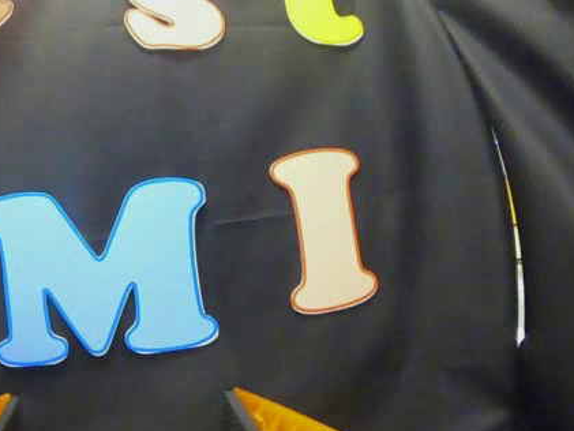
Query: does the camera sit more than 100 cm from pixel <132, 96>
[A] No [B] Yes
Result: [A]
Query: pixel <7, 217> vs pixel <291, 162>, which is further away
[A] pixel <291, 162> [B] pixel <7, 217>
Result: [A]
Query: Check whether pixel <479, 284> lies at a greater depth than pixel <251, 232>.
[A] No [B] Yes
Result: [B]
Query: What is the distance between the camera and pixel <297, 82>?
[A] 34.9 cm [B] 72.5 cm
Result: [B]
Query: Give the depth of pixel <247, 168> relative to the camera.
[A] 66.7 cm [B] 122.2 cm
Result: [A]
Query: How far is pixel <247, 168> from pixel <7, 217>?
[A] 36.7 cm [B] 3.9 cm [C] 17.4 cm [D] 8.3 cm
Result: [A]
